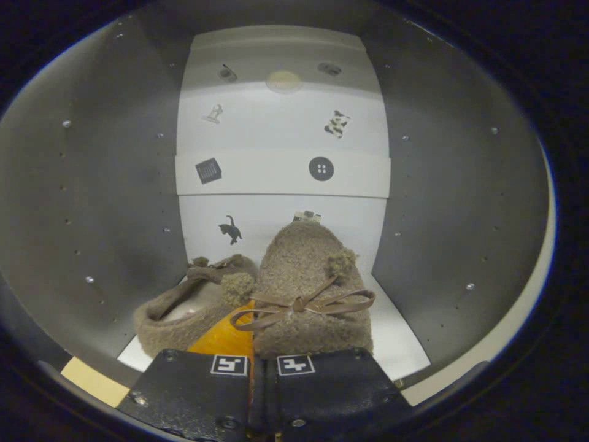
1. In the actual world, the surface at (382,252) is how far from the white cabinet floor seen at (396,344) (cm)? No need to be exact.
They're about 19 centimeters apart.
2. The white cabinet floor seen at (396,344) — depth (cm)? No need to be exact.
It's about 18 centimeters away.
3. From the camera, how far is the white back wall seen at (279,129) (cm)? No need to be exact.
28 centimeters, roughly.
